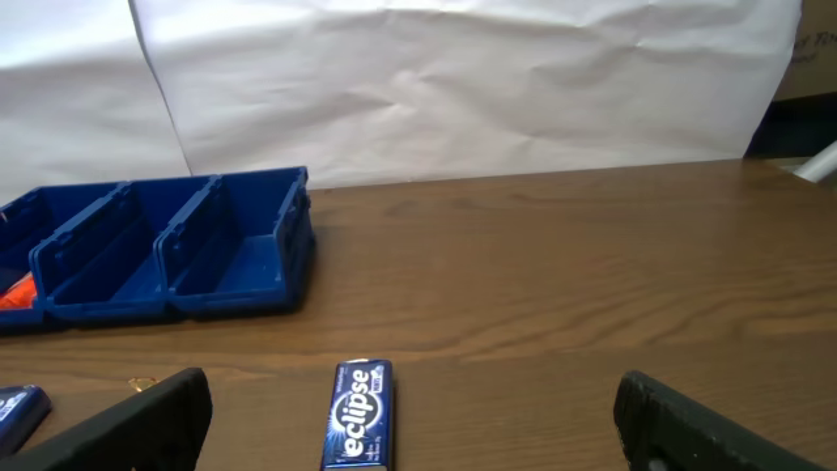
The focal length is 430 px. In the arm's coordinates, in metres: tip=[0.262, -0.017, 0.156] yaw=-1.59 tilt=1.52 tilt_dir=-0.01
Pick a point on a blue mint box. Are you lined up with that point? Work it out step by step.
Blue mint box: pixel (361, 414)
Spot straight below the gripper: below the picture
Gap right in the picture ≈ -0.046 m
Gap up in the picture ≈ 0.098 m
Picture right, in the arm's axes = (cos(yaw), sin(yaw)) = (cos(-1.59), sin(-1.59)) = (-0.019, -1.000)
Picture up, in the arm's axes = (-sin(yaw), cos(yaw)) = (1.000, -0.019)
Move = gap right × picture right + gap up × picture up = -0.046 × (-0.019, -1.000) + 0.098 × (1.000, -0.019) = (0.099, 0.044) m
Target = tip + move = (0.262, -0.017) + (0.099, 0.044) = (0.361, 0.027) m
Distance to move = √(0.099² + 0.044²) = 0.108 m
Lined up (within 0.02 m)? 0.108 ≥ 0.02, so no
